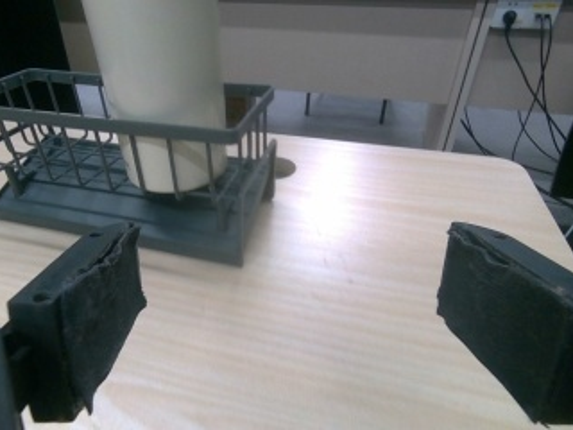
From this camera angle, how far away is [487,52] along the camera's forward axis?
4.569ft

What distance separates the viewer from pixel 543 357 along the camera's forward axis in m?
0.072

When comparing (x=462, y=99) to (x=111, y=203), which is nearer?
(x=111, y=203)

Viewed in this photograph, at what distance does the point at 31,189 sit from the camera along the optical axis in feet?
1.049

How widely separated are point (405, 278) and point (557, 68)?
4.765 feet

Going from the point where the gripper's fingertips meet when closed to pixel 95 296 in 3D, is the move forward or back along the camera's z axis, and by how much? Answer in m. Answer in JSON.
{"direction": "back", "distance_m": 0.039}

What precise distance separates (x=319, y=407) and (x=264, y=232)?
0.484 feet

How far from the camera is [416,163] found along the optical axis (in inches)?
16.76

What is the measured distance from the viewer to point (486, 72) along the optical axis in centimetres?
143.0

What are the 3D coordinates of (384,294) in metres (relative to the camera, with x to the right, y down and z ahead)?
(0.065, 0.054, 0.269)

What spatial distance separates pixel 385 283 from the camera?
27.8 cm

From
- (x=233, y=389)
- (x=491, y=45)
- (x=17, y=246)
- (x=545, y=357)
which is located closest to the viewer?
(x=545, y=357)

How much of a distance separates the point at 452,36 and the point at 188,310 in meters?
1.473

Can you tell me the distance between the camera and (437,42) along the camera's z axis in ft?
4.624

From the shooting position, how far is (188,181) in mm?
267

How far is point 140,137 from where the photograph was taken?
0.807 ft

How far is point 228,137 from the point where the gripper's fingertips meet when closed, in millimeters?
129

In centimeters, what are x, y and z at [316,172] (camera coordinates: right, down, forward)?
(2.9, -4.3, 40.1)

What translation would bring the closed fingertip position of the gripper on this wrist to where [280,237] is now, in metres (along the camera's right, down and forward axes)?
(-0.005, 0.009, 0.200)

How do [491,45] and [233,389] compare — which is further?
[491,45]

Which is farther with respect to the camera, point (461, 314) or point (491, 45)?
point (491, 45)

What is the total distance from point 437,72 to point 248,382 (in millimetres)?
1513

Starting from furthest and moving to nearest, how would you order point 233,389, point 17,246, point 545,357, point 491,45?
point 491,45 → point 17,246 → point 233,389 → point 545,357

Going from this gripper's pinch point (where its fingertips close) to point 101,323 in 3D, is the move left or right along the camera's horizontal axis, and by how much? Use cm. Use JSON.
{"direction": "left", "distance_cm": 3.7}

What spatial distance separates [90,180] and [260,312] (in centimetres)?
19.5

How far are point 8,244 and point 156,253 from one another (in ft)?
0.402

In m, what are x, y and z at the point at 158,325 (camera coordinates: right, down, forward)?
(-0.081, 0.069, 0.237)
